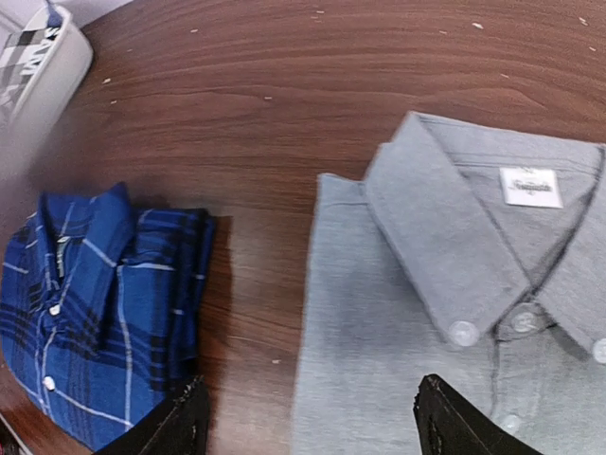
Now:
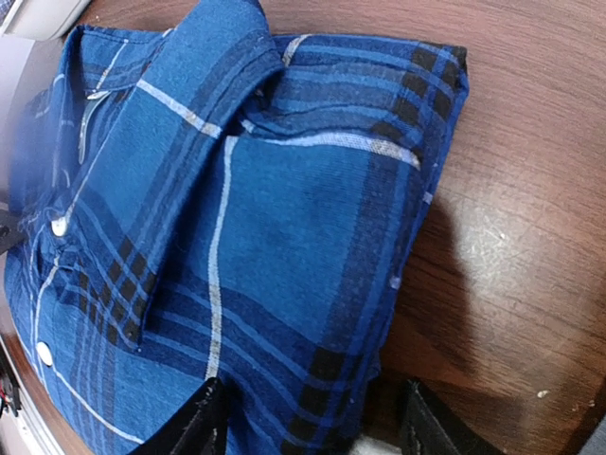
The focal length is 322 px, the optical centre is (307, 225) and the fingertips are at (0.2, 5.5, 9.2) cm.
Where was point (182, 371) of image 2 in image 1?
[118, 366]
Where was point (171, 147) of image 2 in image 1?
[100, 270]
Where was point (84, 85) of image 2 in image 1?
[55, 232]
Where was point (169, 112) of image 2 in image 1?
[98, 255]
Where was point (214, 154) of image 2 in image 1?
[115, 273]
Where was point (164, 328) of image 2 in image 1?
[108, 347]
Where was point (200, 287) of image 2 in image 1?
[118, 325]
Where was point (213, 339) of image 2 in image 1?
[127, 348]
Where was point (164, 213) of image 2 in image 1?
[101, 296]
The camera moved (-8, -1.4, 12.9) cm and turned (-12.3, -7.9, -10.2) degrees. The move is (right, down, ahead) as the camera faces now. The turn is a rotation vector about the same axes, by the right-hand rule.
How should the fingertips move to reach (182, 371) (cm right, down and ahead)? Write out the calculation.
Same point in image 1: (118, 366)
Lens distortion: too large to triangulate
Estimated depth ≈ 8.9 cm
Right of the camera ≈ -3.9 cm
Down from the camera ≈ 4.6 cm
Offset = (right, down, depth) - fingertips = (-3.9, 4.6, 8.9) - (0.2, 5.5, 9.2) = (-4.1, -0.9, -0.3) cm
If I closed now, would that point be between the fingertips? maybe
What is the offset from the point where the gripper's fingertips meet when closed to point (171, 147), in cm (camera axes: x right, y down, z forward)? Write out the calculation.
Same point in image 1: (100, 270)
Lens distortion: too large to triangulate
Estimated depth ≈ 8.2 cm
Right of the camera ≈ -3.8 cm
Down from the camera ≈ -2.2 cm
Offset = (right, down, depth) - fingertips = (-3.8, -2.2, 8.2) - (0.2, 5.5, 9.2) = (-4.0, -7.7, -1.0) cm
If I closed now, would that point be between the fingertips? no
